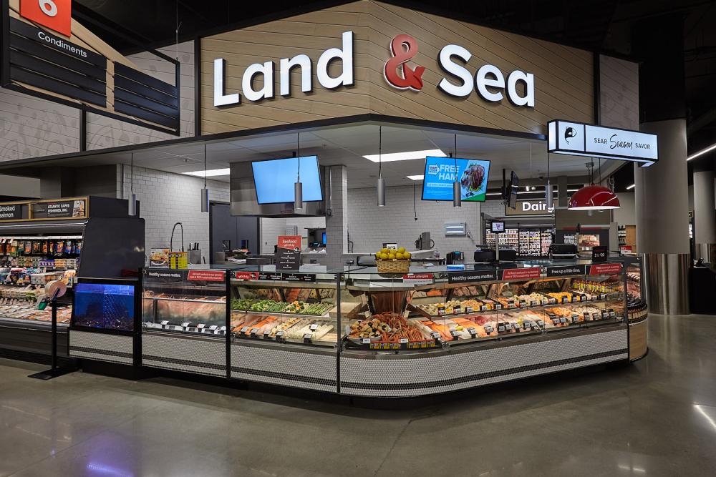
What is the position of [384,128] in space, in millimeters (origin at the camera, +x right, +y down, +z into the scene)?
(351, -1440, 5520)

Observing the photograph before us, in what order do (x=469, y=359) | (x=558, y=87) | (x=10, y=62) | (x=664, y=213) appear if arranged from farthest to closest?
1. (x=664, y=213)
2. (x=558, y=87)
3. (x=469, y=359)
4. (x=10, y=62)

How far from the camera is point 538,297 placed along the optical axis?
15.4ft

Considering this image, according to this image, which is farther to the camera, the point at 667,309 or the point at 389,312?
the point at 667,309

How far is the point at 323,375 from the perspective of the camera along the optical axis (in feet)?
12.6

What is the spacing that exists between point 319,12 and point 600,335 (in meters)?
4.87

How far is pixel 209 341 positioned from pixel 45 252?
348cm

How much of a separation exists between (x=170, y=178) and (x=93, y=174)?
1.31 metres

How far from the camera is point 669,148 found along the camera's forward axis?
8.38 meters

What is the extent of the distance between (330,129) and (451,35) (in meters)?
1.90

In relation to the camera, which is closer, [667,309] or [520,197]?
[667,309]

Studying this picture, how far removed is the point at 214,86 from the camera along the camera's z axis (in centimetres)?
562

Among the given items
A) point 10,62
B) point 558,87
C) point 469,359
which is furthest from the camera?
point 558,87

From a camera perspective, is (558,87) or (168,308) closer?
(168,308)

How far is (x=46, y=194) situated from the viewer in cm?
781

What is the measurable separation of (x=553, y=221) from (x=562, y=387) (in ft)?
24.3

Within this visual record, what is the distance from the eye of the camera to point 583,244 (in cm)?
1036

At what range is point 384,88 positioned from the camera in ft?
15.8

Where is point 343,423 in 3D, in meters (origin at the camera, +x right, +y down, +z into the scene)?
(-0.12, 1.57, 3.59)

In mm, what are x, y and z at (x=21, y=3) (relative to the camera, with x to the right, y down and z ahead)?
(-2471, -1726, 3107)

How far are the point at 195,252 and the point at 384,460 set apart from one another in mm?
6046

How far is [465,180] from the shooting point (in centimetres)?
669

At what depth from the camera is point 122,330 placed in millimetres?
4824
